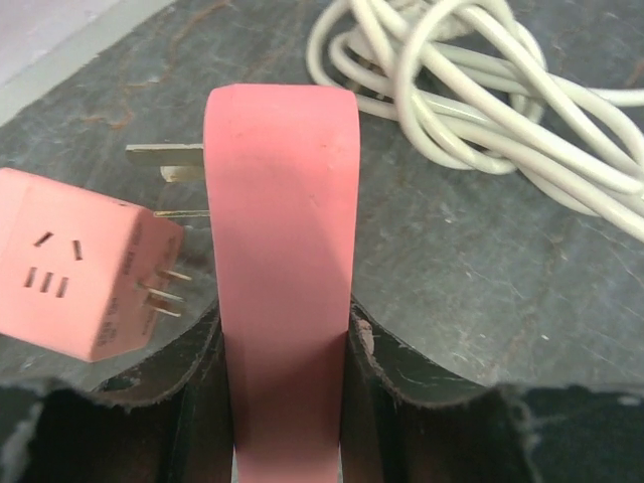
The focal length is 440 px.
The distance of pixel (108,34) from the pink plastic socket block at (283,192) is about 20.3 centimeters.
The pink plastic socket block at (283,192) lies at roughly 8.6 centimeters from the camera.
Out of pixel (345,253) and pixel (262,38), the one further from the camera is pixel (262,38).
